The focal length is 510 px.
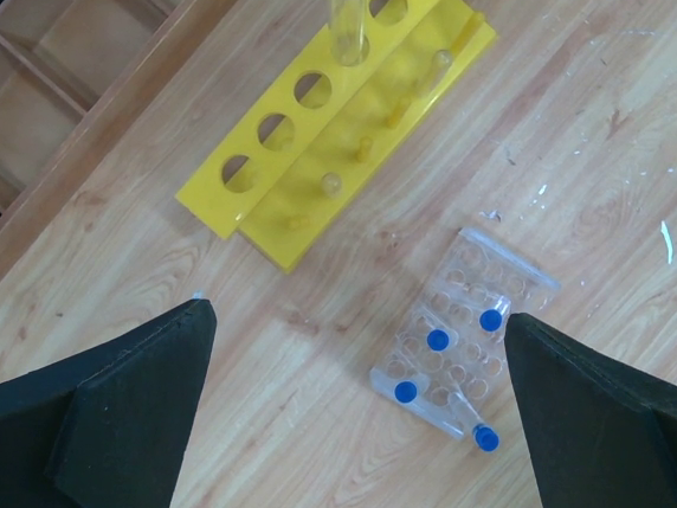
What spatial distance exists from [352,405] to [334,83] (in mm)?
238

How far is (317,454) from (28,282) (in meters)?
0.255

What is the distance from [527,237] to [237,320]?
229mm

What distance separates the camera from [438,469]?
39.7 cm

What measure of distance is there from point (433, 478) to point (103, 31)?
1.372 ft

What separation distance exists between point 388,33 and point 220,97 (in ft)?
0.488

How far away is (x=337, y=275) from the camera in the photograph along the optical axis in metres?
0.388

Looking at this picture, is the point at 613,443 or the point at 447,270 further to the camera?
the point at 447,270

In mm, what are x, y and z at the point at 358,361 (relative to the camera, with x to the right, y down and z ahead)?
(15, 83, 392)

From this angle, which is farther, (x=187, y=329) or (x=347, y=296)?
(x=347, y=296)

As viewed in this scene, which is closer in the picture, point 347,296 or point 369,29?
point 369,29

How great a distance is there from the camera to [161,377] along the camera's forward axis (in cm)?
11.5

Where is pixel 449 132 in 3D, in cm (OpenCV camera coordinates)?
(8.3, -9.1, 37.9)

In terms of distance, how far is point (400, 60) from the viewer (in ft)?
1.171

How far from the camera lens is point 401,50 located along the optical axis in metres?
0.355

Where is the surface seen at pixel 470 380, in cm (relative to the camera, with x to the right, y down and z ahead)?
(10.1, 9.7, 38.6)

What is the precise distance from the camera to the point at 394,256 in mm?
386

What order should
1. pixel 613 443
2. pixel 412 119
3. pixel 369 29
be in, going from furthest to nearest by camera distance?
pixel 412 119 > pixel 369 29 > pixel 613 443

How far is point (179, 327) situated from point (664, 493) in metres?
0.102

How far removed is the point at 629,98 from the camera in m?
0.375

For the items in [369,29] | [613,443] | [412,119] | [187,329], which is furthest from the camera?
[412,119]

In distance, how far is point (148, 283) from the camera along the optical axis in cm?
39.0

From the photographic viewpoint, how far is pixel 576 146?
37.9 centimetres
